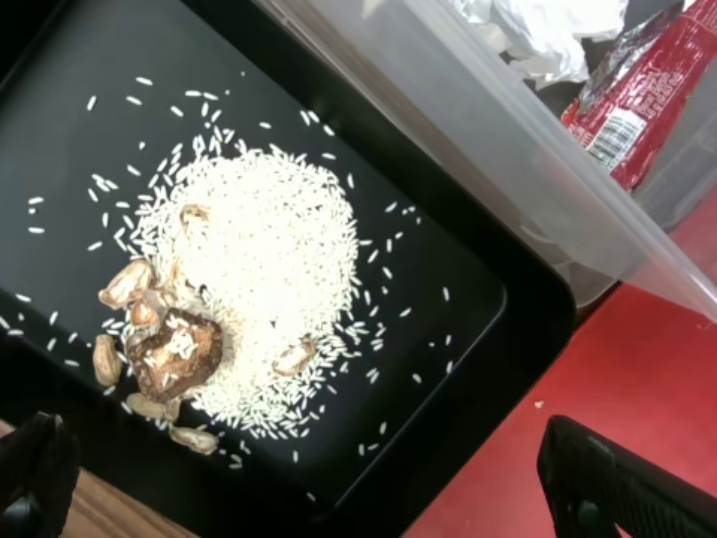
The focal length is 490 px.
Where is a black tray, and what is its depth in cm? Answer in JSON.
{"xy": [0, 75], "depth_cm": 20.0}
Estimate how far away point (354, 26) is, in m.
0.204
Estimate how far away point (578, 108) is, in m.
0.223
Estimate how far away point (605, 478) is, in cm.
7.4
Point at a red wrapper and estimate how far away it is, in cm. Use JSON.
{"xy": [622, 117], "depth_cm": 22.1}
